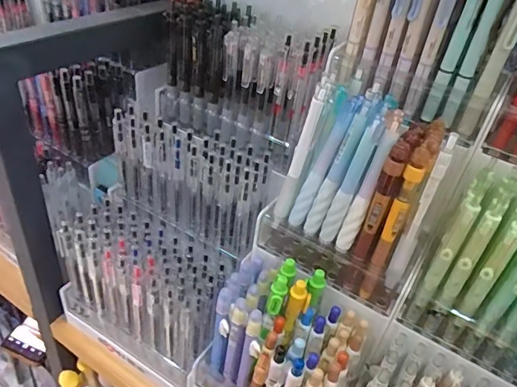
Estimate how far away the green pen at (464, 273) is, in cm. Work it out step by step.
Edges: (502, 200), (425, 332)
Real size parallel to the image plane ≈ 11.3 cm
Apparent size = √((502 - 425)² + (332 - 200)²) = 153 px
Focal length ≈ 440 px
Distance = focal length · real size / apparent size = 440 · 11.3 / 153 = 32.5 cm
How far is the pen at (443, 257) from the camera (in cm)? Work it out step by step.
Edges: (475, 194), (411, 323)
Real size parallel to the image plane ≈ 10.8 cm
Apparent size = √((475 - 411)² + (323 - 194)²) = 144 px
Distance = focal length · real size / apparent size = 440 · 10.8 / 144 = 33.0 cm
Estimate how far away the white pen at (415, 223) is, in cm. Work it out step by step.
Edges: (456, 133), (388, 287)
Real size parallel to the image plane ≈ 12.6 cm
Apparent size = √((456 - 388)² + (287 - 133)²) = 168 px
Distance = focal length · real size / apparent size = 440 · 12.6 / 168 = 33.0 cm
